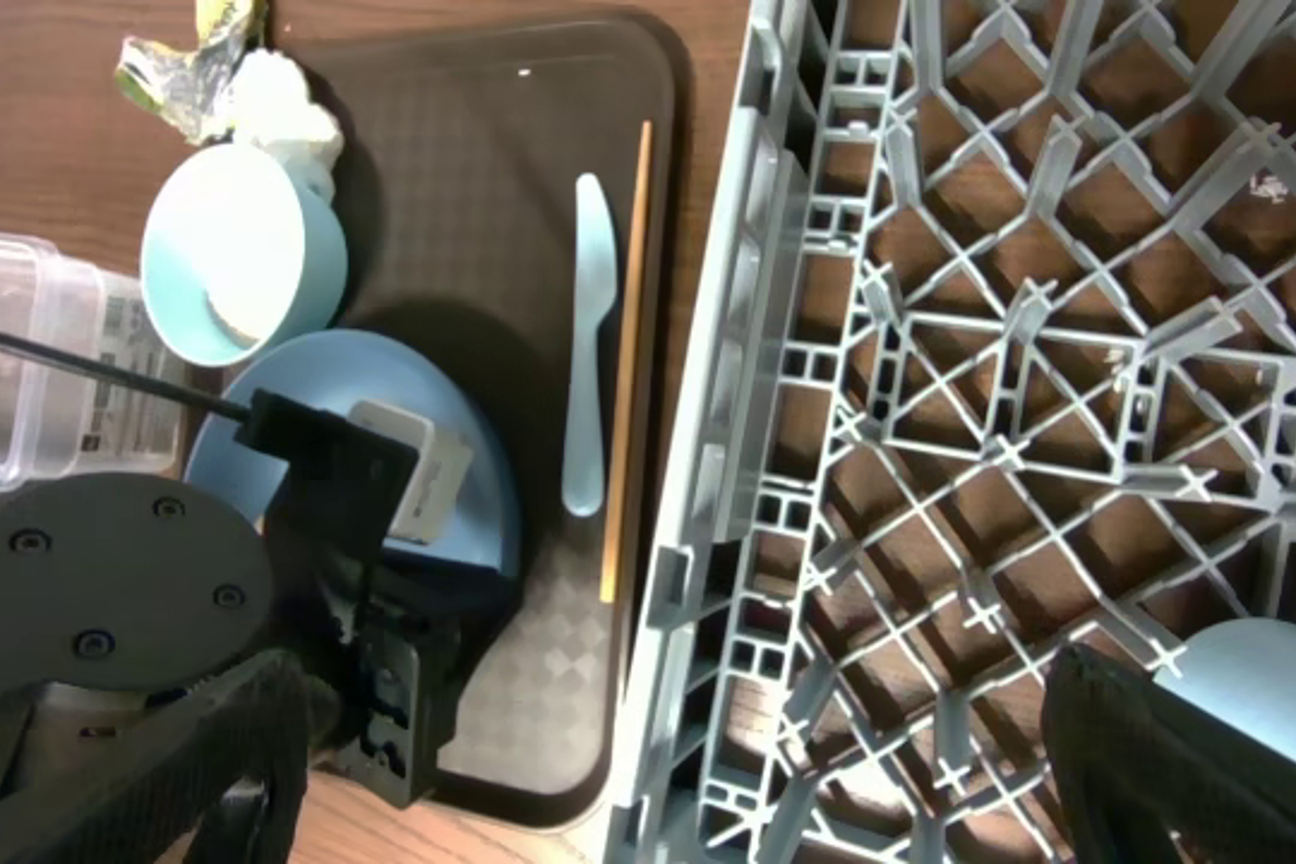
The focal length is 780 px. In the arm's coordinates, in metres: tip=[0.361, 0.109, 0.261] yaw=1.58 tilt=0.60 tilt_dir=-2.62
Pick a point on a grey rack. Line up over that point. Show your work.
Grey rack: pixel (774, 771)
Where the gripper would land: (875, 555)
Error right in the picture ≈ -0.045 m
Error up in the picture ≈ -0.097 m
Picture right, in the arm's axes = (cos(yaw), sin(yaw)) = (cos(1.58), sin(1.58)) = (-0.009, 1.000)
Picture up, in the arm's axes = (-sin(yaw), cos(yaw)) = (-1.000, -0.009)
Move = error right × picture right + error up × picture up = -0.045 × (-0.009, 1.000) + (-0.097) × (-1.000, -0.009) = (0.097, -0.044) m
Goal = tip + move = (0.361, 0.109) + (0.097, -0.044) = (0.458, 0.065) m
Distance to move = √(0.097² + (-0.044)²) = 0.107 m
Lined up before the move (within 0.02 m)? 0.107 ≥ 0.02, so no
